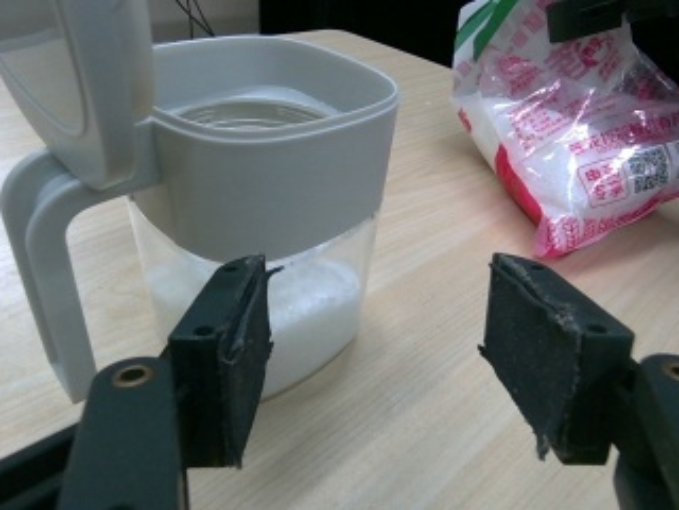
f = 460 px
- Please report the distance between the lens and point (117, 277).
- 21.2 cm
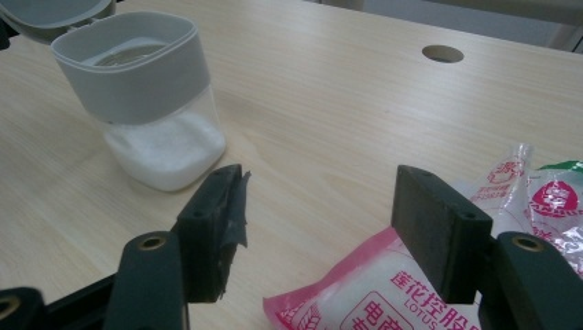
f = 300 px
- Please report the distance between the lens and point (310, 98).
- 31.4 cm
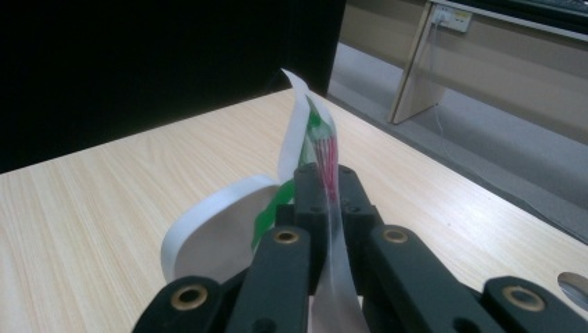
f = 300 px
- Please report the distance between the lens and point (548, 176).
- 168.0 cm
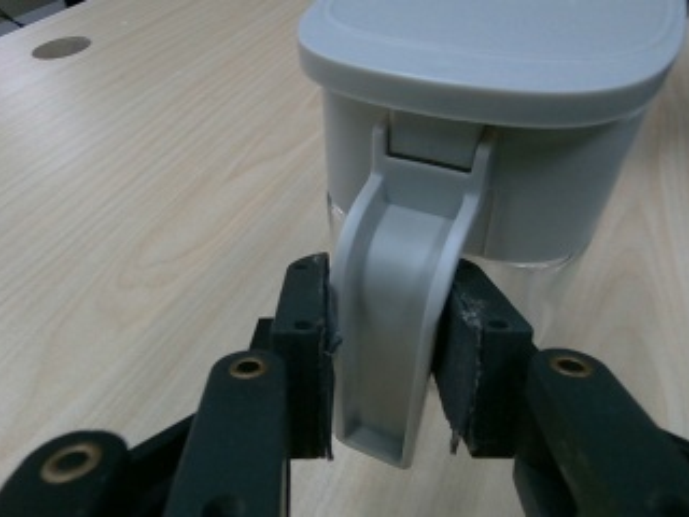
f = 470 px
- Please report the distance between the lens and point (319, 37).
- 8.1 cm
